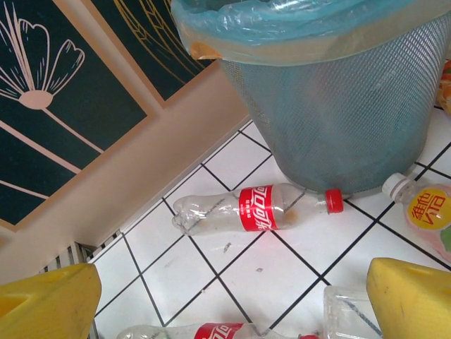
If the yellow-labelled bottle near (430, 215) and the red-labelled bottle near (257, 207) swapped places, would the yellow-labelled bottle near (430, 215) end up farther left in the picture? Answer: yes
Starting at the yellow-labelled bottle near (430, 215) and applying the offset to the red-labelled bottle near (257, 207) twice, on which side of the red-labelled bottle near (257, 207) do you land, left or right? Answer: left
